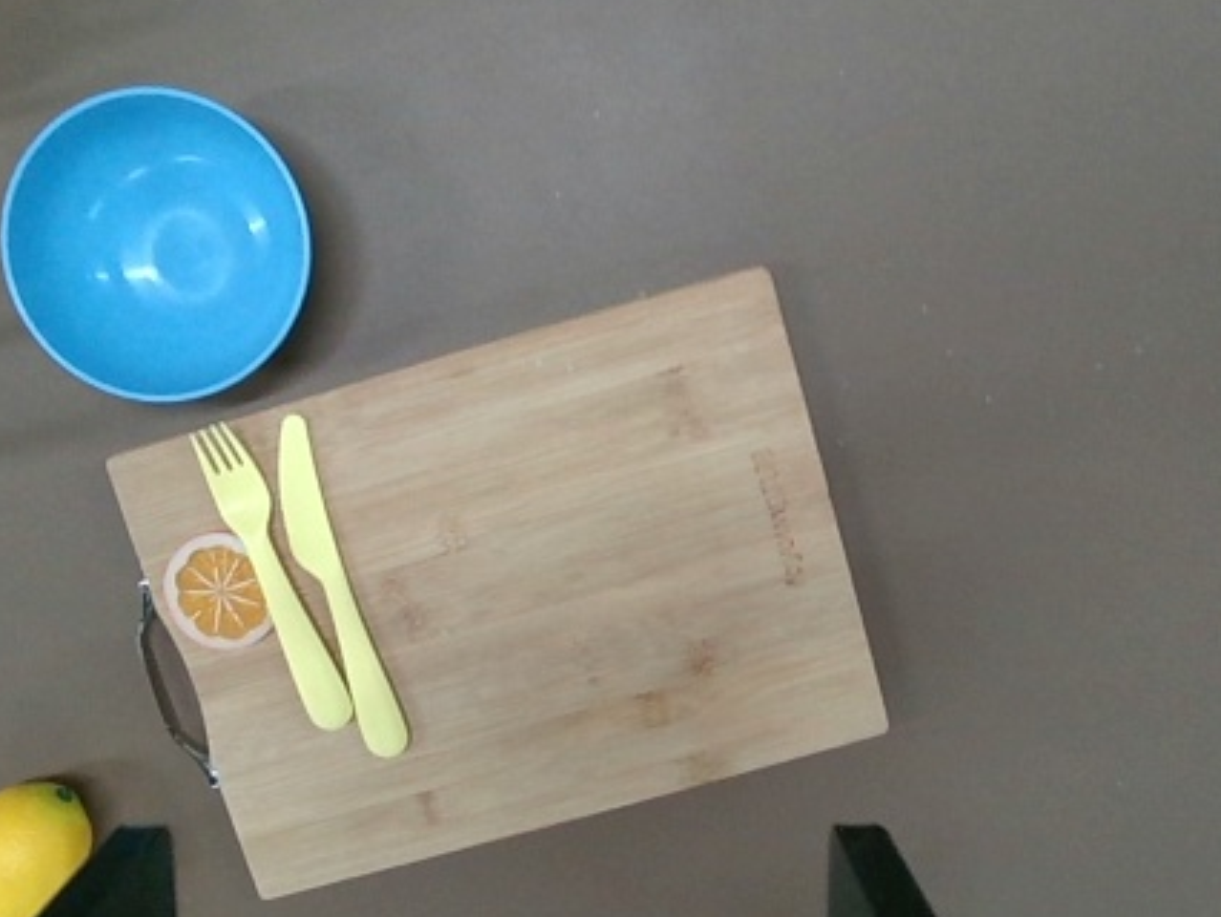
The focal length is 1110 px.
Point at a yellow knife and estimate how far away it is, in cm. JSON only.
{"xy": [299, 491], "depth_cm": 52.8}
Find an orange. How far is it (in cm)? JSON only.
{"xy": [210, 583], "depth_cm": 53.3}
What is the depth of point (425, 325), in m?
0.54
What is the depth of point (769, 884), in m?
0.57
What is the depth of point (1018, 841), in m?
0.56
